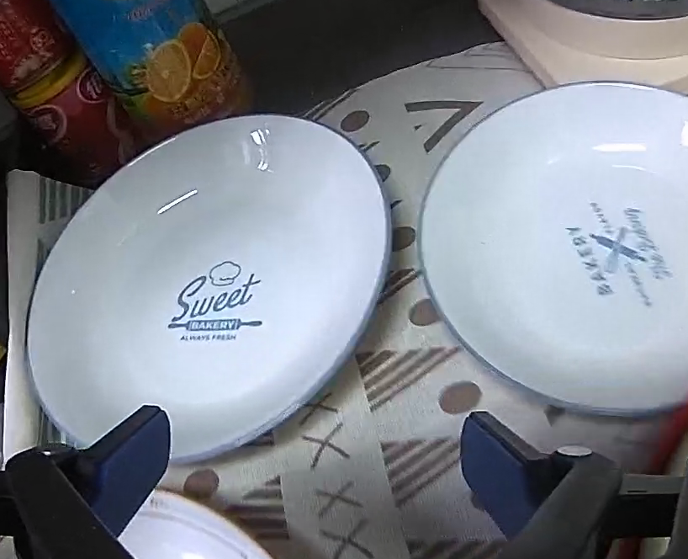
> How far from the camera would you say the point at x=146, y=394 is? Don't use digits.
three hundred seven millimetres
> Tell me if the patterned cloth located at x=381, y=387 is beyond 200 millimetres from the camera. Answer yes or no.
yes
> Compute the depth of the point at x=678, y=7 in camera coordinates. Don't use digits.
two hundred sixty-five millimetres
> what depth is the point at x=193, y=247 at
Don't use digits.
three hundred forty-six millimetres
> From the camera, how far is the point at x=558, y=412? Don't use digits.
two hundred forty-one millimetres
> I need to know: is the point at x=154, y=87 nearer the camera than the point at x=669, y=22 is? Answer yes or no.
no
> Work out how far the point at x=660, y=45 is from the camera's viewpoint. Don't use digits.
two hundred eighty-seven millimetres
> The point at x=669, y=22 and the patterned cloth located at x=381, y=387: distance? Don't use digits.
two hundred thirty-five millimetres
